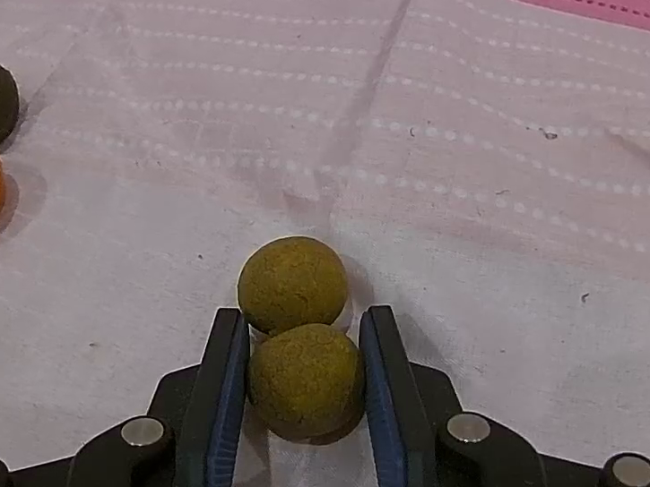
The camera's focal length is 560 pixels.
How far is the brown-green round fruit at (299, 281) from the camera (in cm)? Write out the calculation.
Actual size ≈ 2.4 cm
Opposite edges: (238, 294), (345, 273)
Size in pixels = √((345 − 238)² + (294 − 273)²) = 109 px
Distance = focal length × actual size / size in pixels = 560 × 2.4 / 109 = 12.3 cm
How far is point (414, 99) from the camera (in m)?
0.18
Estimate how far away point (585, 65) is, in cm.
18.9
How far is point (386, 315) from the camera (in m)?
0.11
